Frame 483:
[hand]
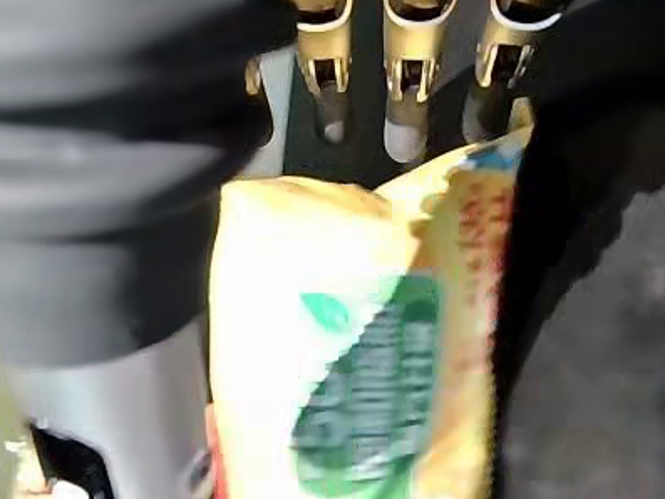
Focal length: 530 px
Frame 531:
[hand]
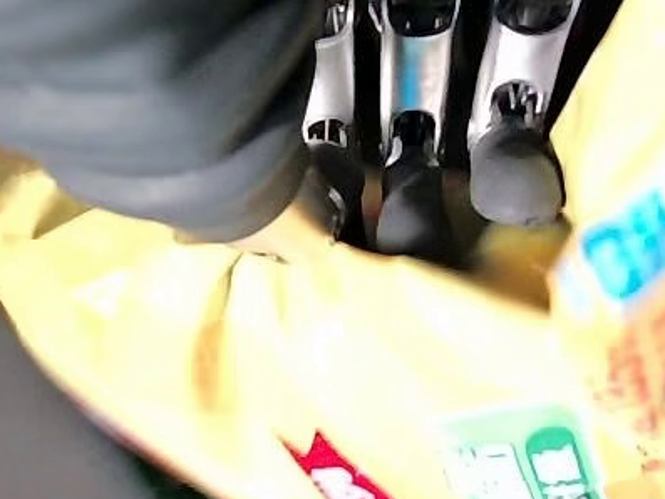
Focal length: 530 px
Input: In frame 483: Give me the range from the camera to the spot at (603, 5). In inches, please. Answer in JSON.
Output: {"estimate_in": 6.8}
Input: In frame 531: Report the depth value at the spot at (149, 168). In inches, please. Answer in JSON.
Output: {"estimate_in": 2.5}
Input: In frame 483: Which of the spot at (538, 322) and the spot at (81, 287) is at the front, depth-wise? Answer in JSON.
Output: {"estimate": "spot at (81, 287)"}
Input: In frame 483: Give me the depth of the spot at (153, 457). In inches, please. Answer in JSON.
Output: {"estimate_in": 3.0}
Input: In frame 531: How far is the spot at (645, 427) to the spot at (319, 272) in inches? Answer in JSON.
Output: {"estimate_in": 2.6}
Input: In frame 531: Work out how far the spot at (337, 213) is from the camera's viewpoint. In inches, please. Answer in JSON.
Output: {"estimate_in": 4.0}
